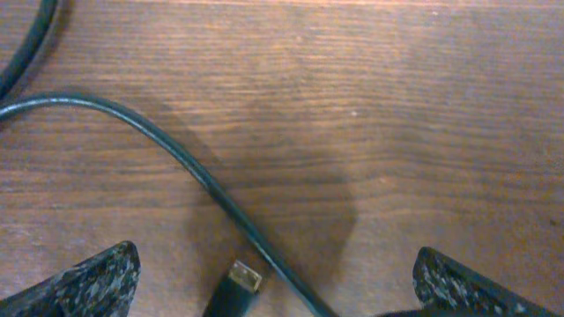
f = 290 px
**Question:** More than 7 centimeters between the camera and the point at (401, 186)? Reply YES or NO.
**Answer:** YES.

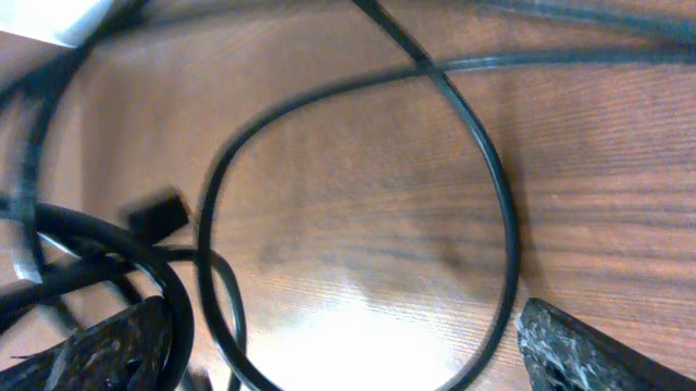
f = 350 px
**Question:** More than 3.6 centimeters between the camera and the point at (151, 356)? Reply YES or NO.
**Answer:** YES.

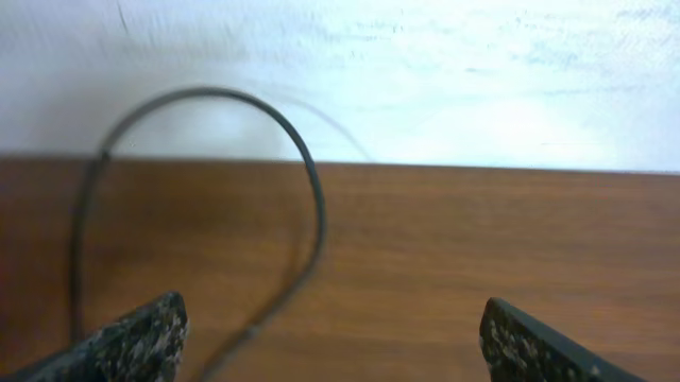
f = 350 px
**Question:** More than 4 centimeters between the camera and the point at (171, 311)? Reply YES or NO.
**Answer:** YES.

